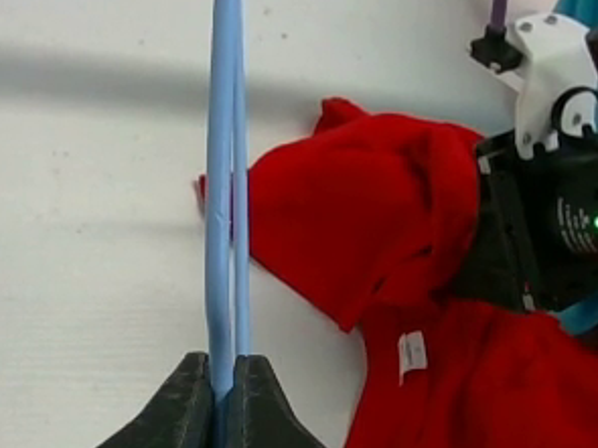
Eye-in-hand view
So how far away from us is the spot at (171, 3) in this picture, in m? 0.639m
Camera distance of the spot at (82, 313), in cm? 45.9cm
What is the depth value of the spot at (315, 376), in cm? 50.3cm
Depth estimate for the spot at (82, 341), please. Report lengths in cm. 45.0cm
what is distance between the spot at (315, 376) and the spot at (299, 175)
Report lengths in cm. 13.4cm
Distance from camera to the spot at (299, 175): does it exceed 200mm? yes
